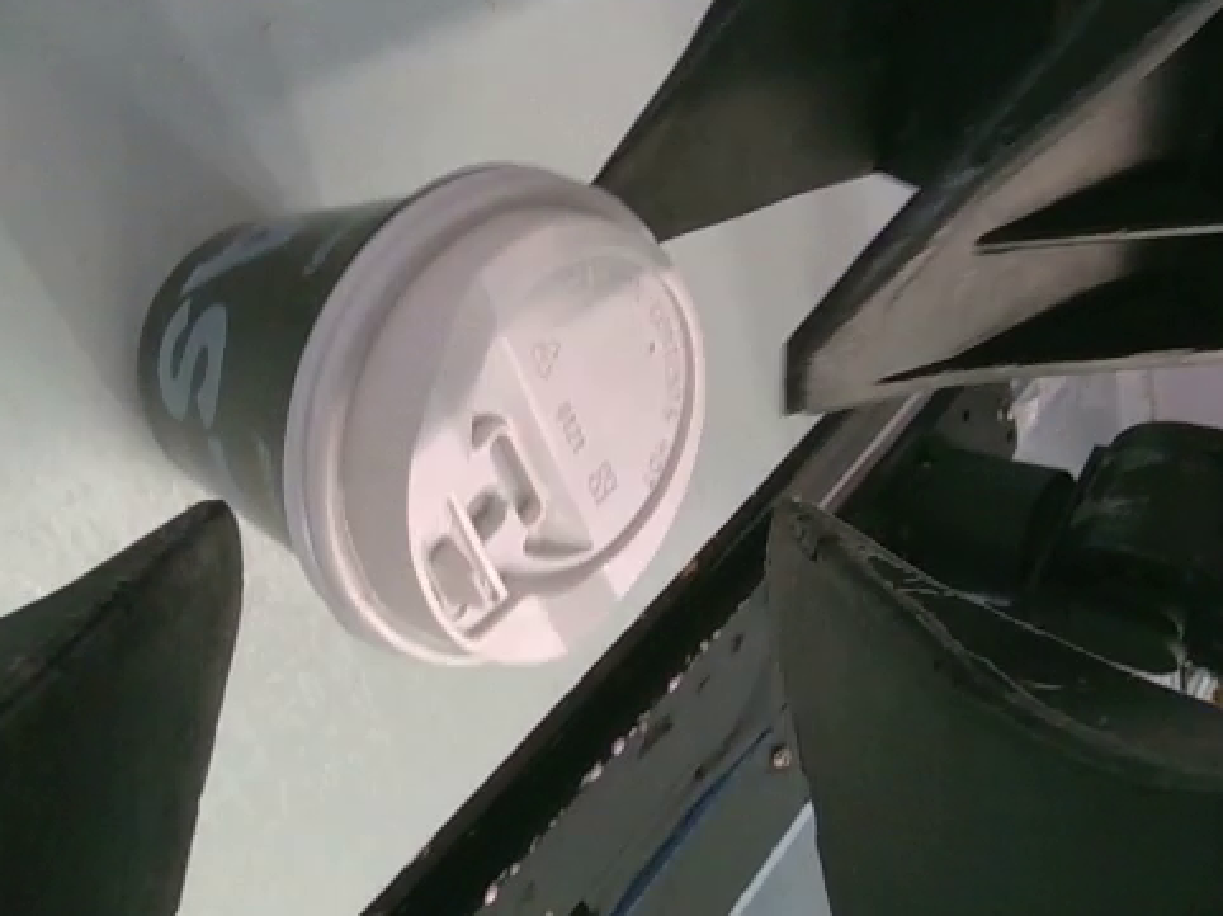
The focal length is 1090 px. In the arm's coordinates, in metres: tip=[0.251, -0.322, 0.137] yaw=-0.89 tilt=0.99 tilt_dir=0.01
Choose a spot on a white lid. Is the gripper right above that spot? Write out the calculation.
White lid: pixel (503, 478)
Spot straight below the gripper: (396, 491)
Offset right in the image ≈ 0.022 m
Offset up in the image ≈ -0.002 m
Image right, in the arm's axes = (cos(yaw), sin(yaw)) = (cos(-0.89), sin(-0.89)) = (0.629, -0.777)
Image up, in the arm's axes = (-sin(yaw), cos(yaw)) = (0.777, 0.629)
Move = offset right × image right + offset up × image up = 0.022 × (0.629, -0.777) + (-0.002) × (0.777, 0.629) = (0.012, -0.018) m
Goal = tip + move = (0.251, -0.322) + (0.012, -0.018) = (0.263, -0.340) m
Length of the move = √(0.012² + (-0.018)²) = 0.022 m
Lined up (within 0.02 m)? 0.022 ≥ 0.02, so no
